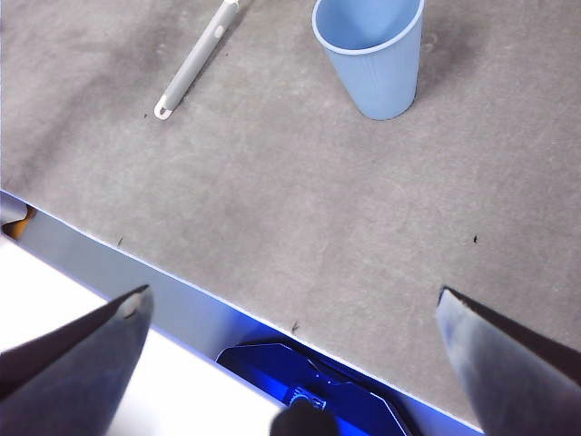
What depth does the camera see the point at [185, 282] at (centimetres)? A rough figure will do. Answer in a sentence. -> From the viewpoint of this photo, the point at [185, 282] is 40 cm away.
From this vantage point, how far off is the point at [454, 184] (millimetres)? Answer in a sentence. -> The point at [454, 184] is at a depth of 346 mm.
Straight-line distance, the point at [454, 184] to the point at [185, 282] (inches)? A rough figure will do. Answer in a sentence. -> The real-world distance between the point at [454, 184] and the point at [185, 282] is approximately 10 in.
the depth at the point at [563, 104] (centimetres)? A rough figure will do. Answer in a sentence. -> The camera is separated from the point at [563, 104] by 34 cm.
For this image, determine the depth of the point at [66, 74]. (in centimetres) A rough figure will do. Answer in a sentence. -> From the viewpoint of this photo, the point at [66, 74] is 58 cm away.
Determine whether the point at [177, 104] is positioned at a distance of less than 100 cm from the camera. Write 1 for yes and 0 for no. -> 1
